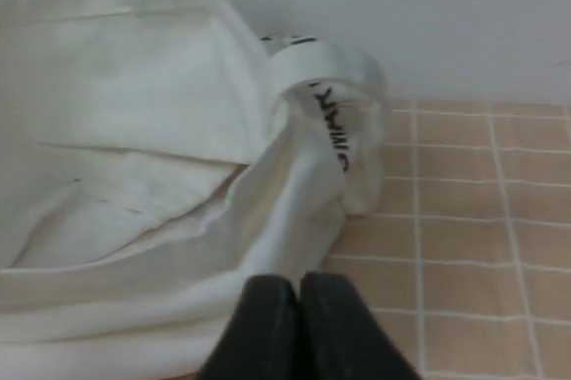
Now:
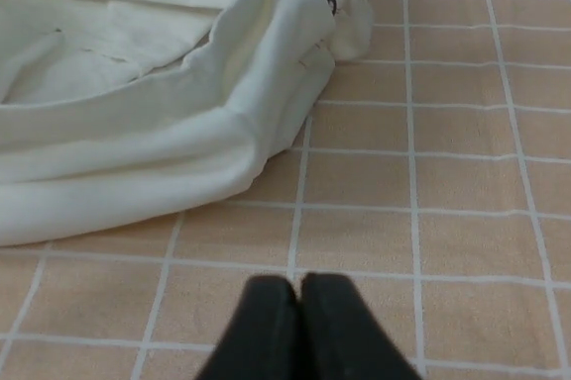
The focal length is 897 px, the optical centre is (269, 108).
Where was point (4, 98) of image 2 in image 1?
[22, 251]
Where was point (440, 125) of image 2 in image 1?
[448, 282]
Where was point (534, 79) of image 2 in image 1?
[541, 237]
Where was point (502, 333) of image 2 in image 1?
out of view
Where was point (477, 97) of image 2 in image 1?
[484, 254]
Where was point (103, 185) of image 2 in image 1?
[116, 346]
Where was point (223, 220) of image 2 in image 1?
out of view
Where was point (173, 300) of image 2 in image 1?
out of view
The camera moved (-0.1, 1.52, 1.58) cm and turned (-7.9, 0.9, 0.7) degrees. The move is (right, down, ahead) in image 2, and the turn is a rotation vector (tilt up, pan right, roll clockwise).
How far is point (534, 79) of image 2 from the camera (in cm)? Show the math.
Same point in image 1: (541, 237)
Lens distortion: small
With the camera's turn undone = (541, 237) rotated by (7.9, -0.9, -0.7) degrees = (524, 109)
Parallax in y = 109 - 79 = 30 px
Pixels from centre = 109 - 108 = 1 px
Depth = (focal length * move down - pixels from centre * move ahead) / parallax = (897 * 1.52 - 1 * 1.58) / 30 = (1363.44 - 1.58) / 30 = 1361.86 / 30 = 45.4 cm
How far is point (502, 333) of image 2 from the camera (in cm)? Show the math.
Same point in image 1: out of view, so can't triangulate
Depth ≈ 32.2 cm
